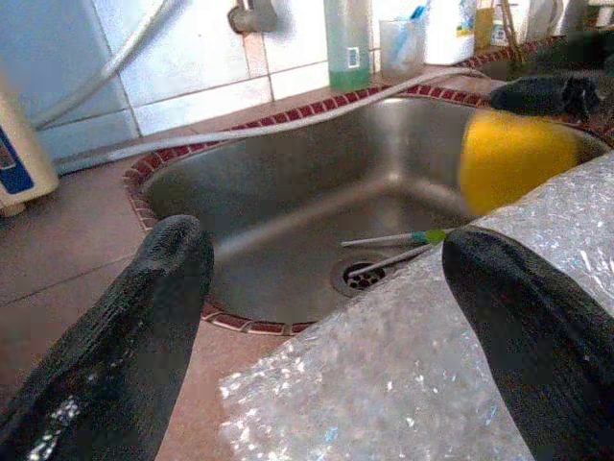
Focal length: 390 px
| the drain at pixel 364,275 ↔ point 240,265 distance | 15.2cm |
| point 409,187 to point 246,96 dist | 27.3cm |
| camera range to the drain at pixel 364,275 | 46.3cm |
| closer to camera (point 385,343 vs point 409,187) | point 385,343 |
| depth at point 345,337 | 13.4cm |
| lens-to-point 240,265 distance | 47.9cm |
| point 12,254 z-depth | 28.3cm |
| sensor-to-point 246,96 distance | 54.4cm |
